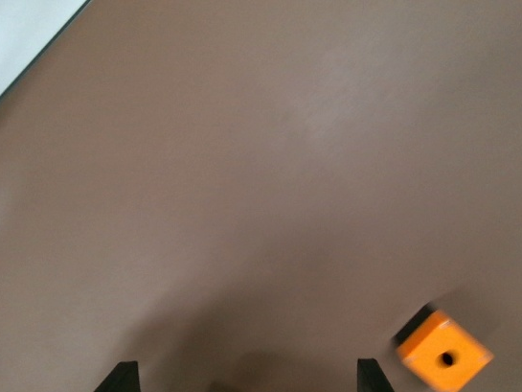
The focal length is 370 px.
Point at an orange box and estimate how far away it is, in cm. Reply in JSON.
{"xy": [440, 352], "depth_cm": 46.1}
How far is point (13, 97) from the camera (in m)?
0.499
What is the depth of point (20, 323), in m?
0.552
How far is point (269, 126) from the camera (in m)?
0.490
